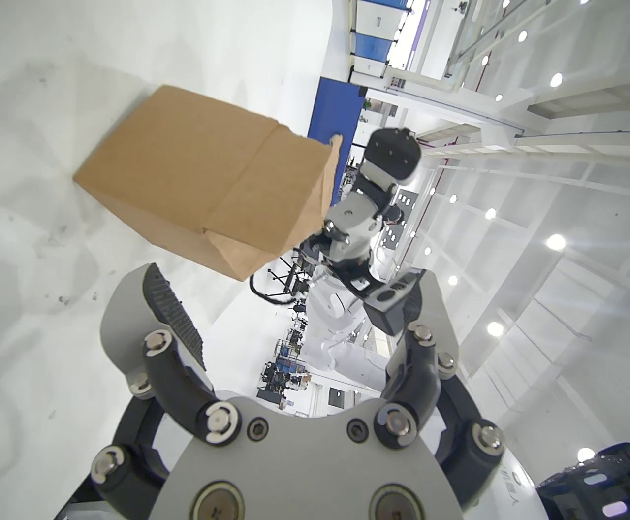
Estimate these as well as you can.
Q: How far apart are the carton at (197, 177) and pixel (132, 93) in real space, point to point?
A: 70 millimetres
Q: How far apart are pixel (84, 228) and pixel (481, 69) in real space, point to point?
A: 7878 millimetres
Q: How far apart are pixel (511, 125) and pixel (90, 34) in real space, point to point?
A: 6246 millimetres
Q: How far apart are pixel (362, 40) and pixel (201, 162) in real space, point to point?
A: 6024 millimetres
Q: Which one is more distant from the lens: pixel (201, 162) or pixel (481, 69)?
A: pixel (481, 69)
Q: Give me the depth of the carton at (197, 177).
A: 121 millimetres
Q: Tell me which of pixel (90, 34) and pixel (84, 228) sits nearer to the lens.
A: pixel (90, 34)
